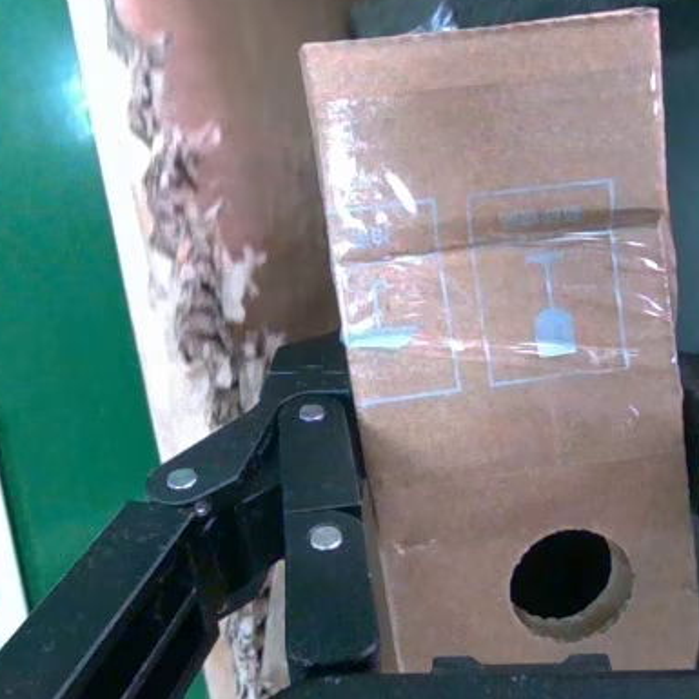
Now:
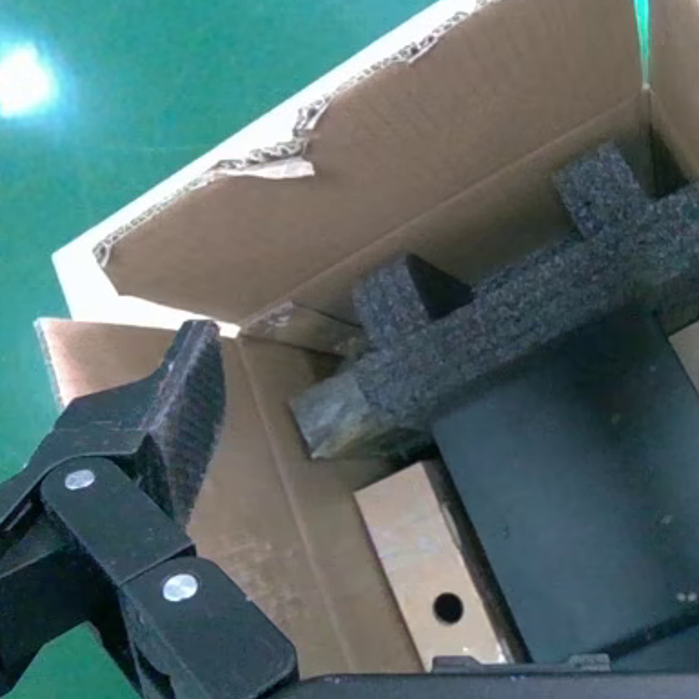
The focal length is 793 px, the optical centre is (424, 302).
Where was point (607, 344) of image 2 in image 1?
out of view
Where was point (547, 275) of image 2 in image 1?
out of view
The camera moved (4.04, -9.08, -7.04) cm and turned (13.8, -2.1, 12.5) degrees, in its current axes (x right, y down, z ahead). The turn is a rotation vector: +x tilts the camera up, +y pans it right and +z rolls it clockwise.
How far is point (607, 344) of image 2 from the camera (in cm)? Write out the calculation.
Match in image 1: out of view, so can't triangulate
Estimated depth ≈ 47.9 cm
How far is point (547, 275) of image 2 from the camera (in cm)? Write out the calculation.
Match in image 1: out of view, so can't triangulate
Estimated depth ≈ 40.5 cm
